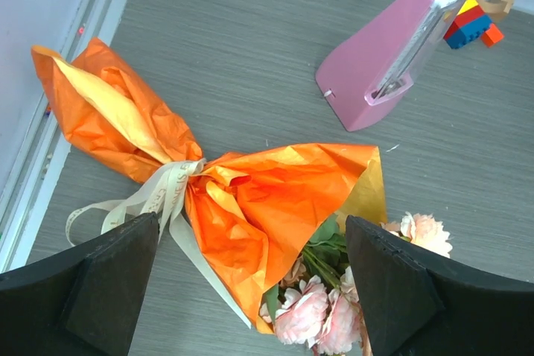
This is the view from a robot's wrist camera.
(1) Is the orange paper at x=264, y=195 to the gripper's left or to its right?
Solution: Right
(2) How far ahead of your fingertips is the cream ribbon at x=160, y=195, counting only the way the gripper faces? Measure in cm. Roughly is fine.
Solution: Approx. 12 centimeters
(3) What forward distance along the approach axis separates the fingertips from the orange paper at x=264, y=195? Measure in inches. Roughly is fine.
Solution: Approx. 5 inches
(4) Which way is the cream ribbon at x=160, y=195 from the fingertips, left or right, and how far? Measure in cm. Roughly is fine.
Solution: 10 centimeters left
